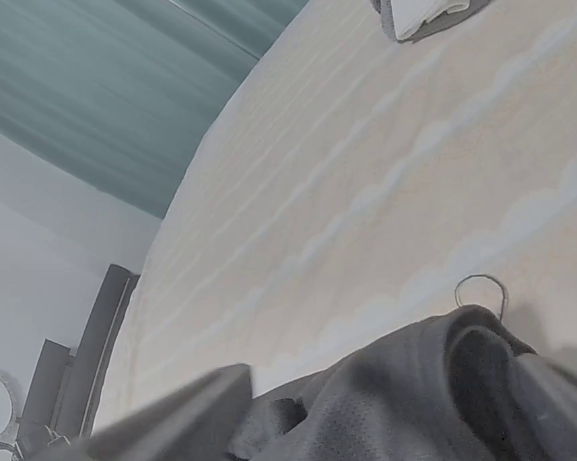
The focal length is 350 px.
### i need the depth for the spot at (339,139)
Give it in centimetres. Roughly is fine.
28 centimetres.

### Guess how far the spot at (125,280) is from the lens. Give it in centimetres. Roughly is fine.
245 centimetres.

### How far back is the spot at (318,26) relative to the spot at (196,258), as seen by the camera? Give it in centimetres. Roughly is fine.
9 centimetres.

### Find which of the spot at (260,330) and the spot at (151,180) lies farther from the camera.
The spot at (151,180).

